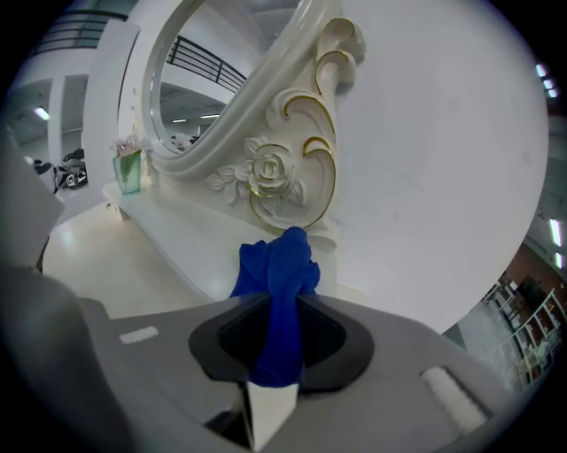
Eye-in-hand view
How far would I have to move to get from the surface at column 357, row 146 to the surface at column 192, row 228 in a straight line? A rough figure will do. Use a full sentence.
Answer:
In the real scene, the surface at column 357, row 146 and the surface at column 192, row 228 are separated by 26 centimetres, point to point.
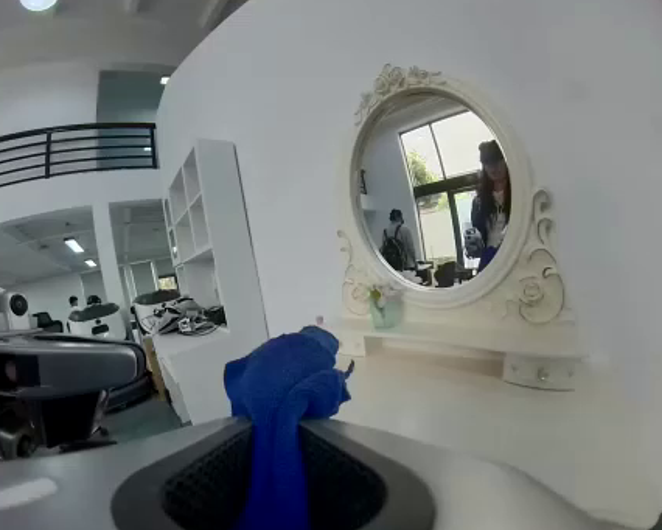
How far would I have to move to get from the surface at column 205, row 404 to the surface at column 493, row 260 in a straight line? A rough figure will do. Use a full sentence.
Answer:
In the real scene, the surface at column 205, row 404 and the surface at column 493, row 260 are separated by 137 centimetres, point to point.
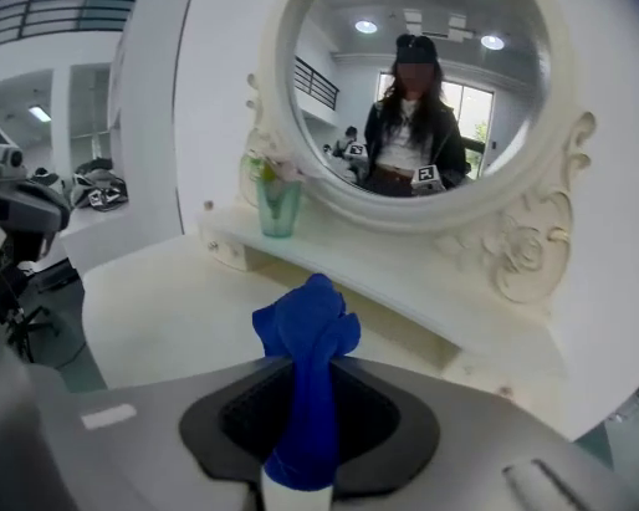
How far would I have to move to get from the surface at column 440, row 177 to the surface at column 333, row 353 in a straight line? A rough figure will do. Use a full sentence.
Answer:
In the real scene, the surface at column 440, row 177 and the surface at column 333, row 353 are separated by 30 centimetres, point to point.
